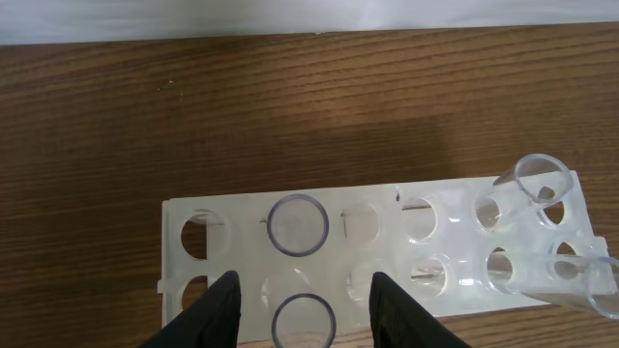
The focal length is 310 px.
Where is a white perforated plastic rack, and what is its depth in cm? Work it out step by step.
Location: (306, 241)
Edge pixels: (159, 283), (591, 230)
Size in the image = √((591 - 159)² + (283 - 230)²) = 435 px
Physical size ≈ 18.2 cm
Distance from the camera = focal length × physical size / size in the image = 310 × 18.2 / 435 = 13.0 cm
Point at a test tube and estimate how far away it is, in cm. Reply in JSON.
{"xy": [497, 204], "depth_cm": 13.0}
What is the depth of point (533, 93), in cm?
25.6
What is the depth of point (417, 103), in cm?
24.3
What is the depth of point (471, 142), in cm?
23.9
